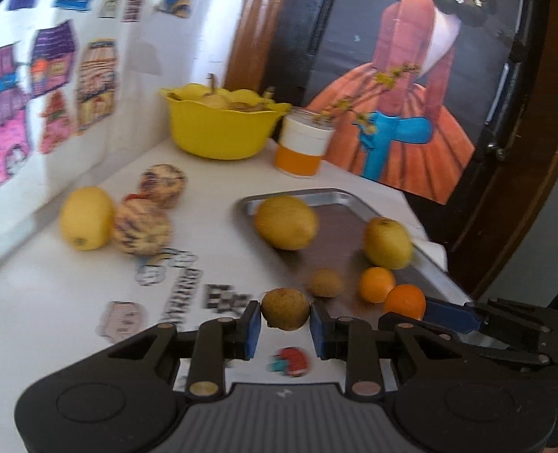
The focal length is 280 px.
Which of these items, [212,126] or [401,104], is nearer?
[212,126]

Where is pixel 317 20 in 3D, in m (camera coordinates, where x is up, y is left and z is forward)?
(0.559, -0.101, 0.589)

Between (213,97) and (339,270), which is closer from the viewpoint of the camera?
(339,270)

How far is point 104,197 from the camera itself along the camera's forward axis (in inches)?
8.26

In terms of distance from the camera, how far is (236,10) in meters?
0.425

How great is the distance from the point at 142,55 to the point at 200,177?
203mm

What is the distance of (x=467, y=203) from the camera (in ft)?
2.797

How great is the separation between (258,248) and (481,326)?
0.210 metres

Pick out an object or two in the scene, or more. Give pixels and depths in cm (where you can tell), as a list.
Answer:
- white tabletop [40,281]
- small brown fruit [285,308]: 14.2 cm
- metal tray [342,206]: 40.4 cm
- yellow fruit [85,222]: 18.9 cm

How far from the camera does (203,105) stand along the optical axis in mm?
338

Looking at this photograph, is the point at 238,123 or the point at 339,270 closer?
the point at 339,270

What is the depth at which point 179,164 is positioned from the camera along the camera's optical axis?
1.292 feet

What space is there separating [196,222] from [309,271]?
130 millimetres

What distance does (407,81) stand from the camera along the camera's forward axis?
66.0cm

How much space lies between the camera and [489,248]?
738 millimetres

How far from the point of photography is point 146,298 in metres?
0.194

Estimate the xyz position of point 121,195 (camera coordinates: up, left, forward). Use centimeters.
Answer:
(3.8, 18.8, 29.1)

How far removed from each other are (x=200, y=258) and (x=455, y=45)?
35.22 inches
